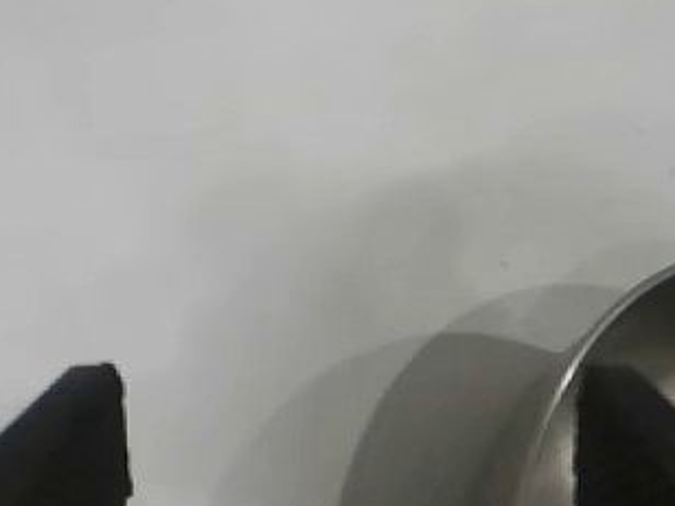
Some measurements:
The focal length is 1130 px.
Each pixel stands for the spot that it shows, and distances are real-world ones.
How long would a straight line from pixel (x=395, y=323) to pixel (x=375, y=279) be? 0.017 m
Is the gap between the camera and pixel (x=40, y=125) smaller than 0.2 m? no
What's the distance to pixel (x=40, y=303) from the camera position? 0.351 m
Length of the straight line joining pixel (x=88, y=231) and pixel (x=90, y=312)? 0.026 m
